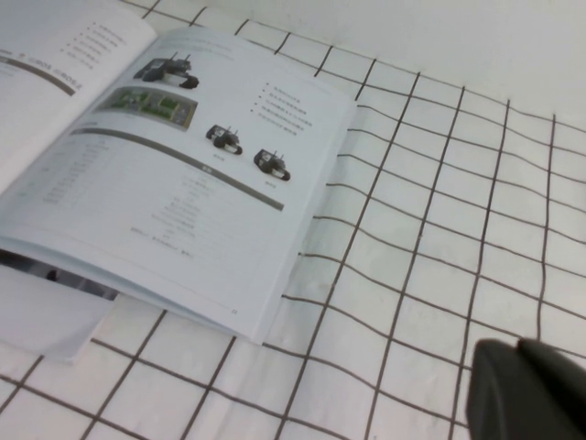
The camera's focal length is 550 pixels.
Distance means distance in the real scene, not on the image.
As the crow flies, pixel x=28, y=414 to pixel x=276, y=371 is 13.8 cm.
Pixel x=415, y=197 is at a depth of 44.8 cm.
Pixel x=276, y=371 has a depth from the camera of 33.7 cm.
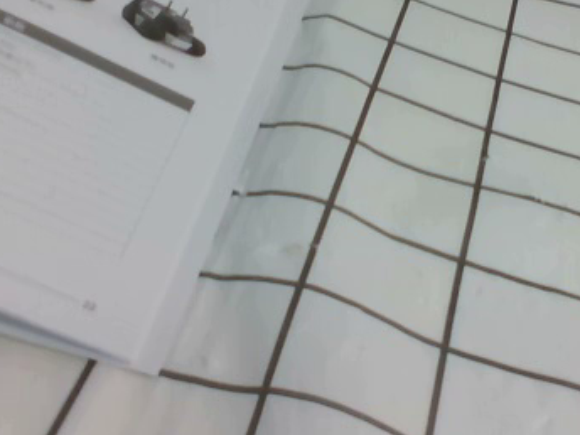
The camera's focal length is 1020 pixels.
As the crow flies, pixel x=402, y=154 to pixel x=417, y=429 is 11.7 cm.
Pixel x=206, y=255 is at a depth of 31.5 cm.
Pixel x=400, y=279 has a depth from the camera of 32.0 cm.
